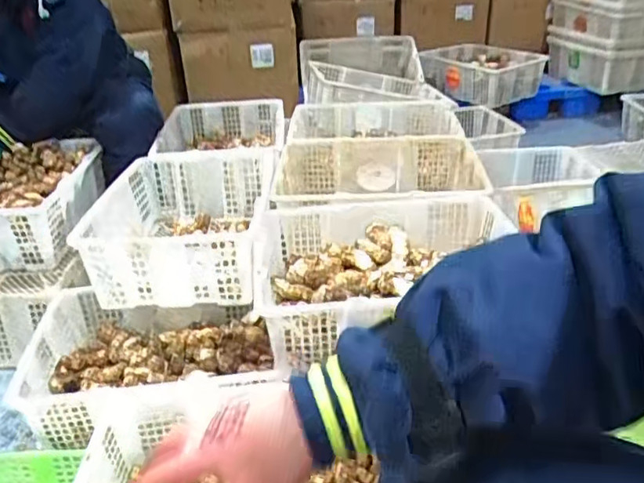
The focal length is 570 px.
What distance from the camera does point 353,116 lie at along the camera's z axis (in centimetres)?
158.7

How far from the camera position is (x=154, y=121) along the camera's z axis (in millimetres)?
1418

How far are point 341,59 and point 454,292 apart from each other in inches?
59.40

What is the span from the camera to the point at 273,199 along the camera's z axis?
1141mm

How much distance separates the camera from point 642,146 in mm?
1852

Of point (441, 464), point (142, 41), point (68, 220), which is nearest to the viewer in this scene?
point (441, 464)

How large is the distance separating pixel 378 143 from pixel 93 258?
69.9 centimetres

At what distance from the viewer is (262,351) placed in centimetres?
118.1

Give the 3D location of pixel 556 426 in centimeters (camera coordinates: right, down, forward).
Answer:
(14.0, 11.0, 34.0)

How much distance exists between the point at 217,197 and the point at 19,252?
434 mm

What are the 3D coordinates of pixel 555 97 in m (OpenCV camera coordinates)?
(1.097, -0.677, 2.691)

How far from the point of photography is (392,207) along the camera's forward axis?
3.789ft

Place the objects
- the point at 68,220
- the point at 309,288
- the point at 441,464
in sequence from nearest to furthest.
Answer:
1. the point at 441,464
2. the point at 309,288
3. the point at 68,220

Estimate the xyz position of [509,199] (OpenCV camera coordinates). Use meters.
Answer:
(0.412, -0.092, 1.254)

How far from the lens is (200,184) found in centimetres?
134.8

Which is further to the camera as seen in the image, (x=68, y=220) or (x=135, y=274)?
(x=68, y=220)

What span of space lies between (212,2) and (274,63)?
24.8 centimetres

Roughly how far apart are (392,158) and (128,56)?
723 millimetres

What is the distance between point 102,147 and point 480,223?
35.68 inches

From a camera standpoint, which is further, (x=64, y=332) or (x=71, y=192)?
(x=71, y=192)

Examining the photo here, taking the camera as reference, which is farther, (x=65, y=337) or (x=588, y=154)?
(x=588, y=154)

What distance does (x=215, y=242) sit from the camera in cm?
102.0

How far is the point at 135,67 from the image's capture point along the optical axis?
58.40 inches
